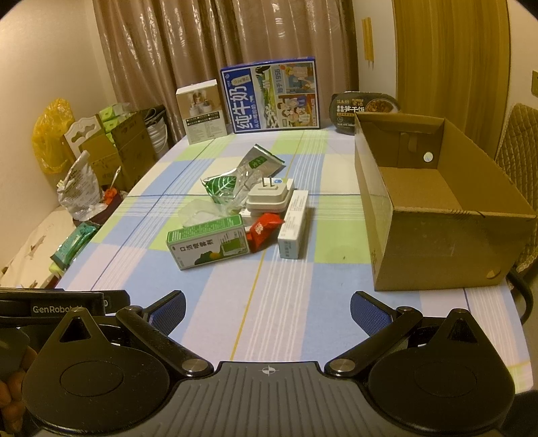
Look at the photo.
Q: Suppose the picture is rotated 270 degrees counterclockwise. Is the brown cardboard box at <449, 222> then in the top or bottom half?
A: bottom
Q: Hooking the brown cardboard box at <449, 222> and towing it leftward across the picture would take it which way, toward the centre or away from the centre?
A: toward the centre
